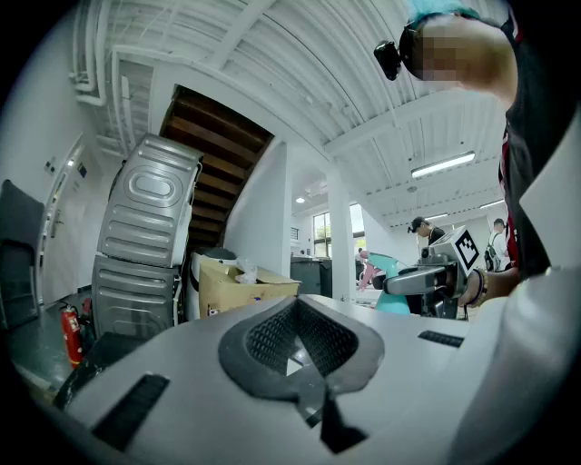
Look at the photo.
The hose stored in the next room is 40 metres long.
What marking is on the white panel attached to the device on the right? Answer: It has a black and white square marker pattern on it.
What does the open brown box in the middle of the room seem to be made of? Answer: It seems to be made of cardboard.
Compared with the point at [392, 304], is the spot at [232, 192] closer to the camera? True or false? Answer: false
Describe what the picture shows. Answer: A fisheye view of a white indoor room with people on the right, a robotic device held near a pale surface, stacked grey appliance-like units, a cardboard box and a red fire extinguisher.
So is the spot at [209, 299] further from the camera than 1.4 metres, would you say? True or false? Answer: false
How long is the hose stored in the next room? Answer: 40 metres
